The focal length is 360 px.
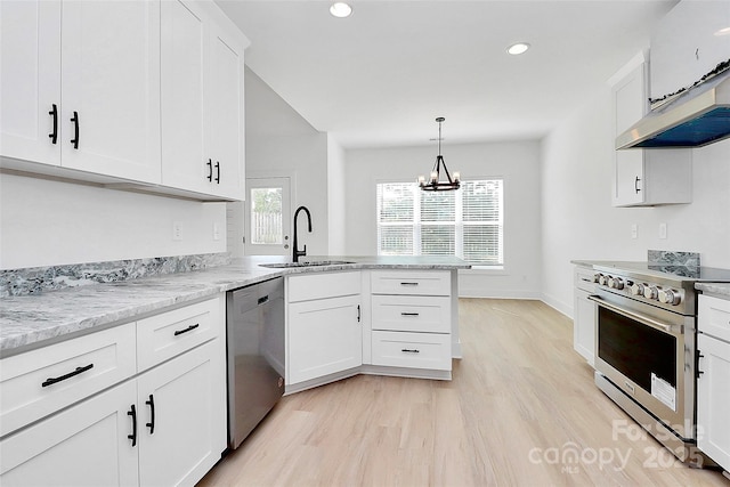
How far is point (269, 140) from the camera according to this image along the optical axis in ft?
19.2

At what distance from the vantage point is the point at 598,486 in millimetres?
1602

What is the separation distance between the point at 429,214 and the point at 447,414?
4719 mm

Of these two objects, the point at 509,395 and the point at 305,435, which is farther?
the point at 509,395

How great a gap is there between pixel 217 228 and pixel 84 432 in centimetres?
180

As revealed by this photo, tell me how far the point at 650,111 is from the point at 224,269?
3.15 meters

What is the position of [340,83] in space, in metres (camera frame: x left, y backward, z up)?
(0.25, -3.71, 1.64)

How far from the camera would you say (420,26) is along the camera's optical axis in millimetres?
2666

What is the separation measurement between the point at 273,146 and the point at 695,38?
5.08m

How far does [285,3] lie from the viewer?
237 centimetres

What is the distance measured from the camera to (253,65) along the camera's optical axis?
326 centimetres

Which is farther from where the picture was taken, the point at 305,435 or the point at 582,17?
the point at 582,17

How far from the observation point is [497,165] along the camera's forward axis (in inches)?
249

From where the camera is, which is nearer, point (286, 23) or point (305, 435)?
point (305, 435)

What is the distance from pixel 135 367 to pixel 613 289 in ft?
8.68

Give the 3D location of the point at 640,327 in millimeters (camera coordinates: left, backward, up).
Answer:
(-1590, -2080, -487)

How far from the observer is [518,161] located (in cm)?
626

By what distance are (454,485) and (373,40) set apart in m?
2.98

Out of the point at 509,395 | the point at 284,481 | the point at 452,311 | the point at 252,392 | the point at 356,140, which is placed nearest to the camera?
the point at 284,481

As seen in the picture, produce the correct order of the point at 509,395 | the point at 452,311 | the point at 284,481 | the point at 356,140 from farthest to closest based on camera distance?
the point at 356,140, the point at 452,311, the point at 509,395, the point at 284,481

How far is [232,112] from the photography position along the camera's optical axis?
240 cm

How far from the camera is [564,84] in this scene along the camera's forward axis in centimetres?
379

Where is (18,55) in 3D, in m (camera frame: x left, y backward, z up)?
(1.09, -1.13, 0.59)
